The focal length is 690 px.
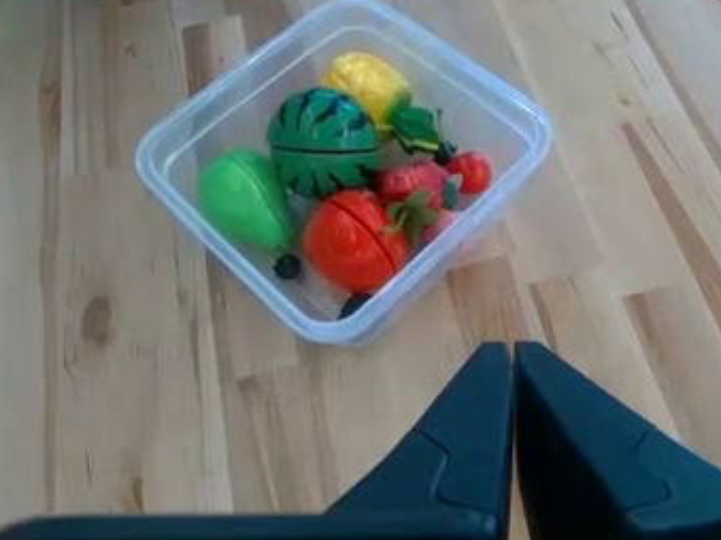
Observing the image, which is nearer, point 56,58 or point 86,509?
point 86,509

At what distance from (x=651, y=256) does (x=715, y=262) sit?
3.5cm

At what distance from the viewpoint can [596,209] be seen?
1.294 ft

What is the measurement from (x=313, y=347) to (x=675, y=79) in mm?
284

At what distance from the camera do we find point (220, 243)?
37.9cm

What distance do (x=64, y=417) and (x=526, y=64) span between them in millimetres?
345

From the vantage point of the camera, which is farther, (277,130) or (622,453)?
(277,130)

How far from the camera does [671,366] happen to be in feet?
1.14

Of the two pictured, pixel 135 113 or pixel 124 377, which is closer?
pixel 124 377

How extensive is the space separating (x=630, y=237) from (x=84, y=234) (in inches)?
12.75

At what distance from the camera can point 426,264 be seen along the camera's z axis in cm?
34.2

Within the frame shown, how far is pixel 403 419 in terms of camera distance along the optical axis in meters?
0.36

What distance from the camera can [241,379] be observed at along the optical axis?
38.4 cm

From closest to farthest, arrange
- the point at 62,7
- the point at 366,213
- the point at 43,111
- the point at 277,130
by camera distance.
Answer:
the point at 366,213, the point at 277,130, the point at 43,111, the point at 62,7

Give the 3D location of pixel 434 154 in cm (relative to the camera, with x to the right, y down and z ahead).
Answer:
(4.3, -6.5, 39.1)

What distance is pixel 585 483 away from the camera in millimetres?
66

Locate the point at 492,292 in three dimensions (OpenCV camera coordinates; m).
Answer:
(0.074, 0.012, 0.382)

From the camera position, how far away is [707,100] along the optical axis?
1.362 ft

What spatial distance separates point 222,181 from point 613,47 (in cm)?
26.8

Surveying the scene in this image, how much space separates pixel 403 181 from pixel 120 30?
0.28 meters

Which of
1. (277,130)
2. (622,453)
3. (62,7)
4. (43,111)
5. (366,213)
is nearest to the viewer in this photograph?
(622,453)

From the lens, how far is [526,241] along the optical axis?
393 millimetres

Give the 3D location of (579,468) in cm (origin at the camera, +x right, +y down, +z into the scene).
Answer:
(2.2, 2.0, 6.8)
